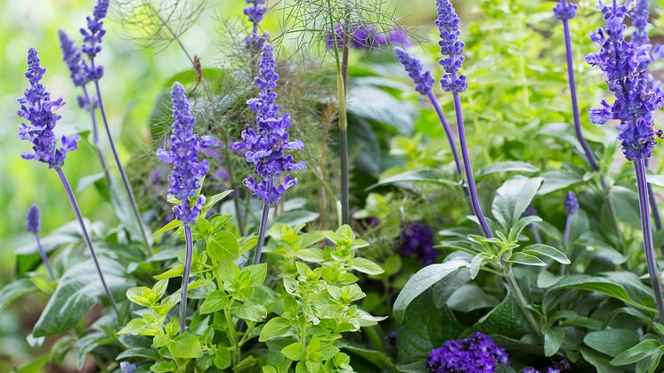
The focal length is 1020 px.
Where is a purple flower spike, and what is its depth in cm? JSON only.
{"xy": [269, 138], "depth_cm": 52.6}
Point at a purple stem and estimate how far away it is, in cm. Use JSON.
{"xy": [120, 166], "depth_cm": 64.0}
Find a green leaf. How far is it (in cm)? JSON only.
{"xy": [80, 295], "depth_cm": 65.3}
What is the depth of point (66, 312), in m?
0.647
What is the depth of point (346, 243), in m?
0.577
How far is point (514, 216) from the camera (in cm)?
59.3
